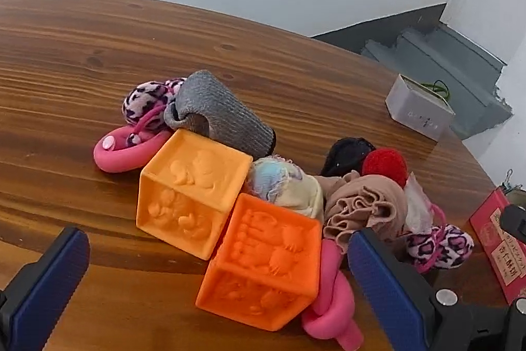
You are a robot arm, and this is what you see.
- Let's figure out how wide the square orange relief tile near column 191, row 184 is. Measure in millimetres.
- 53 mm
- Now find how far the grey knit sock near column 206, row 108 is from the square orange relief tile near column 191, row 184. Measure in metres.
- 0.049 m
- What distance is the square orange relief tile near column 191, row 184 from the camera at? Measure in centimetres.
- 17.8 cm
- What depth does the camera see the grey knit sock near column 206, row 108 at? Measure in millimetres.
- 199 mm
